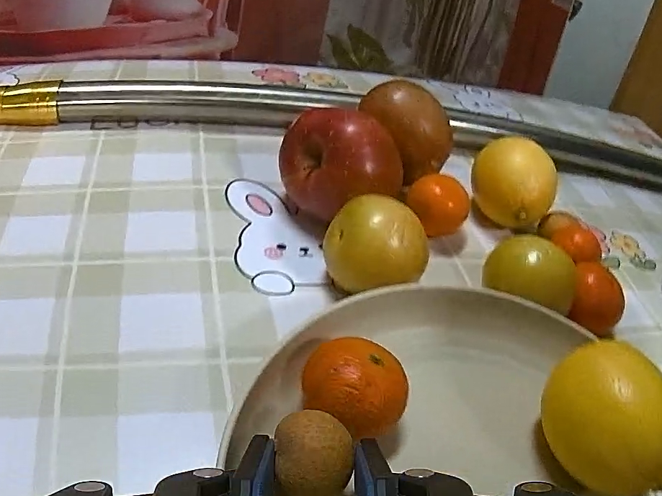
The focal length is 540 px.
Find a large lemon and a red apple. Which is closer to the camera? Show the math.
Large lemon: pixel (610, 415), depth ≈ 16.6 cm
Red apple: pixel (338, 155), depth ≈ 24.9 cm
Compare the depths: 16.6 < 24.9
Closer: large lemon
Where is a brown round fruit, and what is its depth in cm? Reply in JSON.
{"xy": [314, 445], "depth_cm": 14.7}
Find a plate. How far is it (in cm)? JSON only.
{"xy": [478, 353], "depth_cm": 22.9}
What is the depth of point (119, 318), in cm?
21.8
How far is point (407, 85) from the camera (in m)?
0.29
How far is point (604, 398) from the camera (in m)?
0.17
